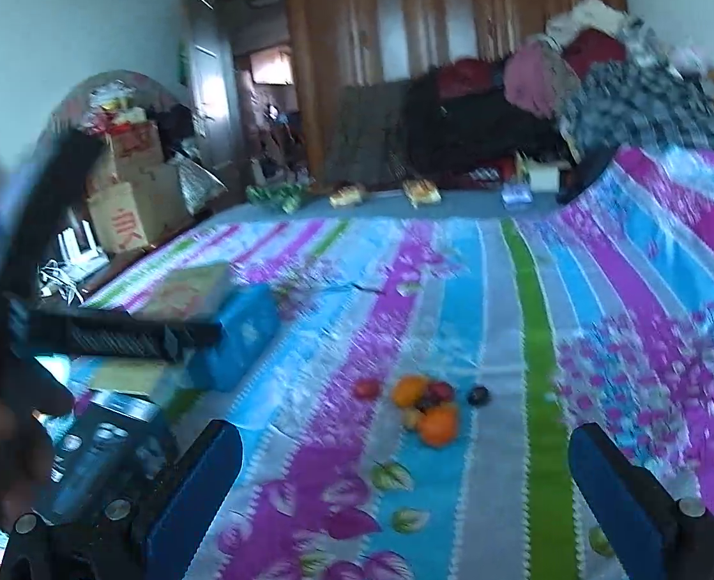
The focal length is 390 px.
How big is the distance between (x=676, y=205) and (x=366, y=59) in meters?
1.86

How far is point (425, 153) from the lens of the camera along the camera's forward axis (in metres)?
1.64

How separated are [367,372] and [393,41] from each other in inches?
78.75

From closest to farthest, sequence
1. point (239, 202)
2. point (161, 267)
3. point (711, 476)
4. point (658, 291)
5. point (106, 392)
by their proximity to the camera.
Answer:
point (711, 476)
point (106, 392)
point (658, 291)
point (161, 267)
point (239, 202)

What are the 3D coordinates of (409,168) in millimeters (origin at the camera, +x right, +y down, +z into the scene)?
(253, -621, 1925)

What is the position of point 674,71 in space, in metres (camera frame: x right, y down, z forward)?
(1.110, -0.837, 0.912)

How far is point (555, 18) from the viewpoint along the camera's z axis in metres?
1.50

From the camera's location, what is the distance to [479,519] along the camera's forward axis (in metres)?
0.29

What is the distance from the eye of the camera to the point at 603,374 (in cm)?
41.4

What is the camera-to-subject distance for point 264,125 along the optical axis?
4.61 metres

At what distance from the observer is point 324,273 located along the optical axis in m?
0.81

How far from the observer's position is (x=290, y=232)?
1.11 m

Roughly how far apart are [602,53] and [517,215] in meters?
0.94

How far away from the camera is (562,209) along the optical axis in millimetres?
965

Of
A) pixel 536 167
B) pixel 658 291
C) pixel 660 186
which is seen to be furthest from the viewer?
pixel 536 167

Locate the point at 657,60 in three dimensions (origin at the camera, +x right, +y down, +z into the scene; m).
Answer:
(1.107, -0.927, 0.984)

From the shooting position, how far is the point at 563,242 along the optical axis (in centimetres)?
81.4

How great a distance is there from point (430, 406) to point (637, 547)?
0.38 m

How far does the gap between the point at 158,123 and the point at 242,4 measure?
3.04 metres

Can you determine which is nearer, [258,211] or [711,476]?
[711,476]

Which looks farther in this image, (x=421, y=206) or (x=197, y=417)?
(x=421, y=206)

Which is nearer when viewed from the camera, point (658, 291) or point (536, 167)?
point (658, 291)

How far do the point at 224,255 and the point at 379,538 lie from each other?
2.858ft
